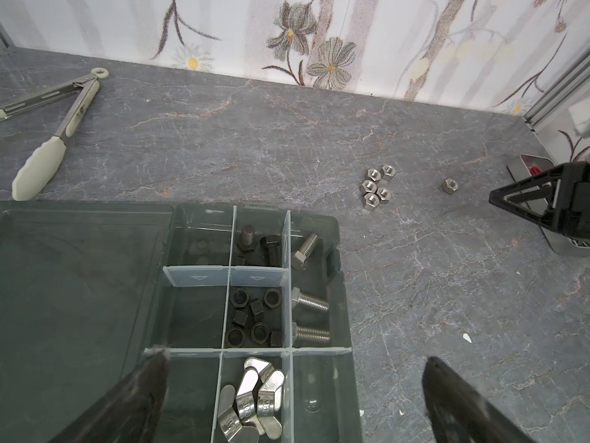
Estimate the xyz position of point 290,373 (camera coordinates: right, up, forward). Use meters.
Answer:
(-0.004, -0.128, 0.232)

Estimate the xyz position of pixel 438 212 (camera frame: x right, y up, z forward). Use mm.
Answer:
(247, 14, 443)

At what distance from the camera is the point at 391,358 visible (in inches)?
12.20

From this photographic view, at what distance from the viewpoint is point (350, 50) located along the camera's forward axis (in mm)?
535

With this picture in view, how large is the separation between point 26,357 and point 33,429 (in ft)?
0.195

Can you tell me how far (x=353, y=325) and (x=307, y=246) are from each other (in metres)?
0.108

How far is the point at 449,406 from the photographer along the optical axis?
0.255 feet

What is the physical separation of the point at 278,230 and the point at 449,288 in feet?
0.857

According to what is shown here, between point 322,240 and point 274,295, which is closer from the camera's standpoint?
point 274,295

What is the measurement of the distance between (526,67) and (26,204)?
983 mm

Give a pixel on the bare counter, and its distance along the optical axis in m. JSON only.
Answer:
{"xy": [237, 133], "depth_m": 0.437}

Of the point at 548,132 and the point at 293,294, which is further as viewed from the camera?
the point at 548,132

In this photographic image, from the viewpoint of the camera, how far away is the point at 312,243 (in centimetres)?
34.3

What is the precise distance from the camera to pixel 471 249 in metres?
0.418

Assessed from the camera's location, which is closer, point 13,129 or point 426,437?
point 426,437

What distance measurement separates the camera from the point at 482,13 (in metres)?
0.511

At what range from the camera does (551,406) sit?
1.053 feet

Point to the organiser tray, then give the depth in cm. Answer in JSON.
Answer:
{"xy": [78, 205], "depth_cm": 32.1}

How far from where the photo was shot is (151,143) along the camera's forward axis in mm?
391
